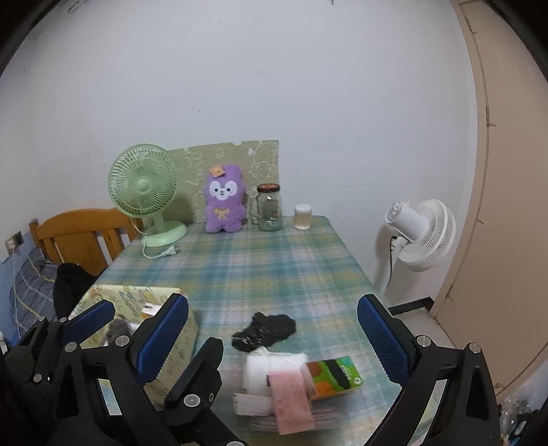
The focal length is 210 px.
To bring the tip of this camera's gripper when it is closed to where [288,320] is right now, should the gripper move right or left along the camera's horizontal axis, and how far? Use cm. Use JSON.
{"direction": "right", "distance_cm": 2.5}

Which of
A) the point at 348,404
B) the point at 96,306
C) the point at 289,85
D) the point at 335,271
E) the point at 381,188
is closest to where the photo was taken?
the point at 96,306

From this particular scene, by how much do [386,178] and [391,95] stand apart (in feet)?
1.15

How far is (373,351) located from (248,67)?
2.713 ft

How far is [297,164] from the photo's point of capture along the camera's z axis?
707mm

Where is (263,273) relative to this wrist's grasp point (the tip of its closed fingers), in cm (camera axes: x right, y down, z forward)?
(-2.1, 5.0, 35.1)

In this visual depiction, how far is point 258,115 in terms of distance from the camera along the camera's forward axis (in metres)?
0.62

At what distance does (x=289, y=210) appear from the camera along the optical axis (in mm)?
782

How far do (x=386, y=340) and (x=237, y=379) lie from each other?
0.26m

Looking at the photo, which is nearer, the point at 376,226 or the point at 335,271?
the point at 335,271

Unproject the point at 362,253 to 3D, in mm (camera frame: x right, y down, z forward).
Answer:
(407, 78, 892)

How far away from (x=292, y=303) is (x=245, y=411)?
234 millimetres

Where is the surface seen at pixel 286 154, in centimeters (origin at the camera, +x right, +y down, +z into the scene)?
(4.9, -28.2, 68.9)

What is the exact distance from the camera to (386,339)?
73 millimetres

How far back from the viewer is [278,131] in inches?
25.69

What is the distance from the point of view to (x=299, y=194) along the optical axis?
75.7 cm

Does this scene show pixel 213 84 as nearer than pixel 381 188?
Yes

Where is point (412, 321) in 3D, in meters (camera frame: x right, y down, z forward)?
(0.925, 0.563, 1.082)

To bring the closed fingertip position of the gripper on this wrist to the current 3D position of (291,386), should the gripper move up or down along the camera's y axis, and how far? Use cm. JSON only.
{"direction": "down", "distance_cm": 14.9}

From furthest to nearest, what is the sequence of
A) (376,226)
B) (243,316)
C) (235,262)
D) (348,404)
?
1. (376,226)
2. (235,262)
3. (243,316)
4. (348,404)

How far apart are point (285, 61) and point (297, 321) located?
0.76m

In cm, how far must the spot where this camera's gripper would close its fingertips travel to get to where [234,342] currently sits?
20.3

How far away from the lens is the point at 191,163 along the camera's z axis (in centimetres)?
67.7

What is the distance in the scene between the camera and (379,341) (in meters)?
0.08

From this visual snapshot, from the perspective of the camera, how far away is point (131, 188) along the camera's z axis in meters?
0.48

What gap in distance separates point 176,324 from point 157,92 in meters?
0.80

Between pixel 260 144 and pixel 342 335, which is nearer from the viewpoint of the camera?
pixel 342 335
